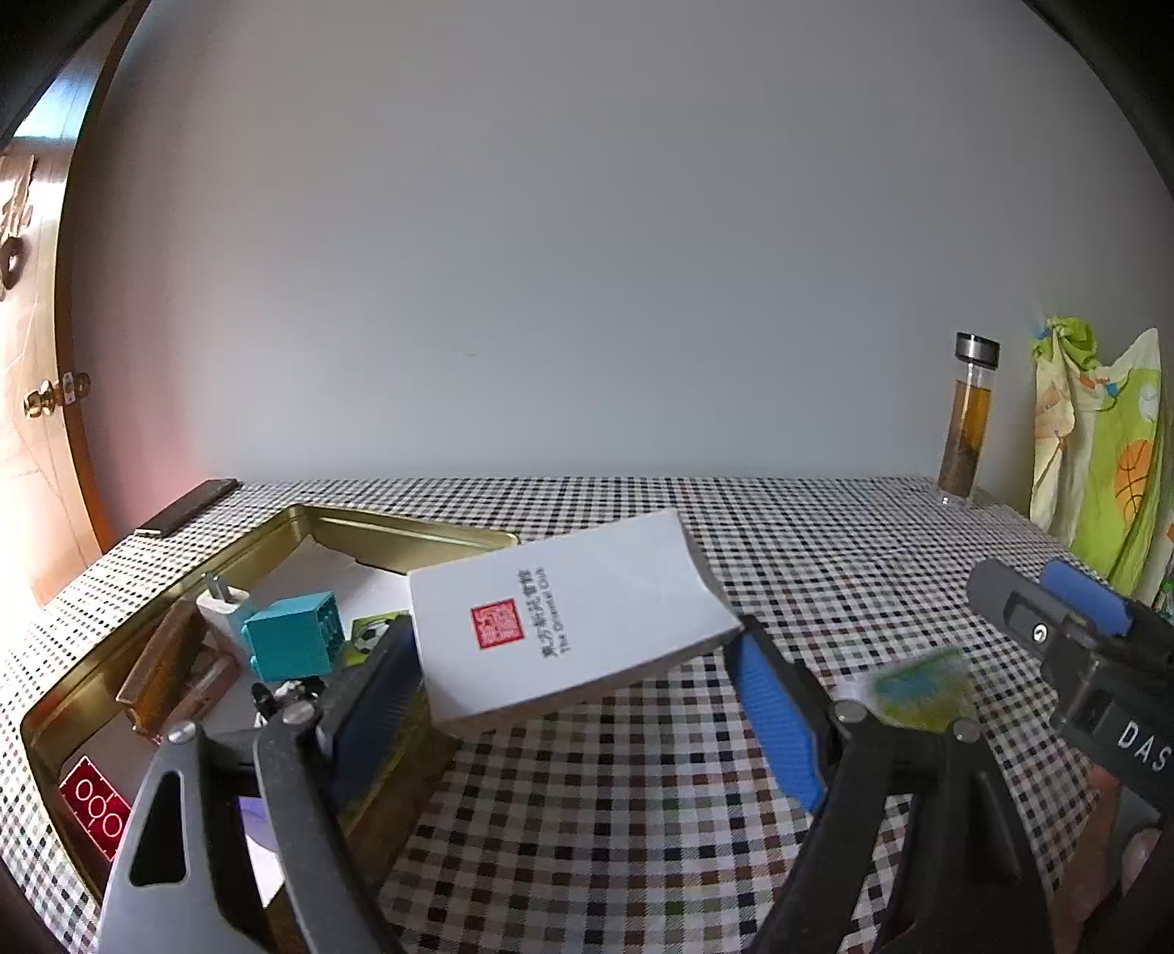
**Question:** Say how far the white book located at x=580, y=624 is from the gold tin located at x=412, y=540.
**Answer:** 215 millimetres

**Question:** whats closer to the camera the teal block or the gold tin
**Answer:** the teal block

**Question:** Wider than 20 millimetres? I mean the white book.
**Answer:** yep

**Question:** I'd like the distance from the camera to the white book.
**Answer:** 99 millimetres

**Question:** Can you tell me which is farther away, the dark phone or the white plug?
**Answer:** the dark phone

